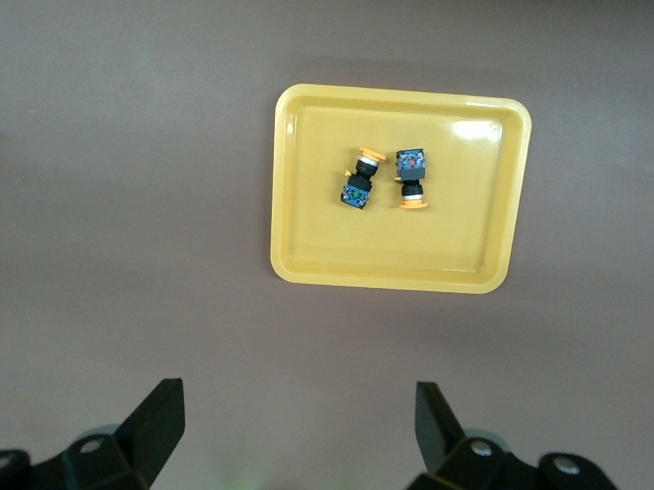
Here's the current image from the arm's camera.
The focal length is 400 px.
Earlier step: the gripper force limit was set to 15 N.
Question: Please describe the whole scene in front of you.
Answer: A rectangular yellow tray with rounded corners sits on a smooth grey surface. Inside it are two small parts with blue and black bodies and yellow-orange ends, pointing in roughly opposite directions. Two black gripper fingers reach in from the bottom corners of the view.

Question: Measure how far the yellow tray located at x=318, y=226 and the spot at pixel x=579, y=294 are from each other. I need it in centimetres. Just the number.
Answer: 40.4

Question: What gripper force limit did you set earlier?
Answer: I set the gripper force limit to 15 N.

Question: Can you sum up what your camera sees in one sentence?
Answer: Two small blue and black parts with yellow-orange ends lie in a yellow tray on a plain grey surface, with black gripper fingers at the bottom of the view.

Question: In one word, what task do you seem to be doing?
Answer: Picking

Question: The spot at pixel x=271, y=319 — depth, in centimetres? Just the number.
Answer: 59.6

